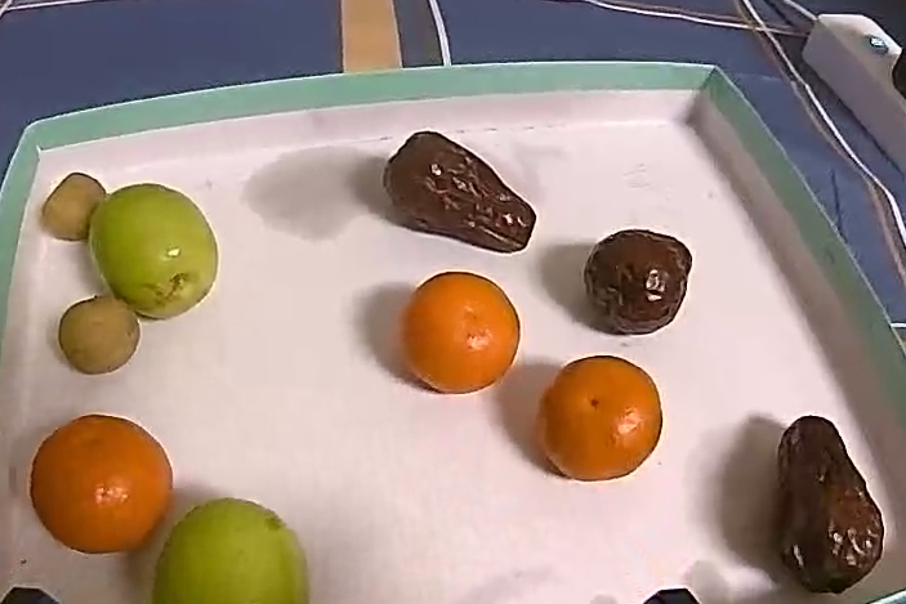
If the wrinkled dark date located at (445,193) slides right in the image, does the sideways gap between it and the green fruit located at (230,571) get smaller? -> no
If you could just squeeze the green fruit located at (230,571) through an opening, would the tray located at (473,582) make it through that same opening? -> no
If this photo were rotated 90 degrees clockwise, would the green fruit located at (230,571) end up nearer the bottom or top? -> top
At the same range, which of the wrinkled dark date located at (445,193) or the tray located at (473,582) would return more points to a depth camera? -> the tray
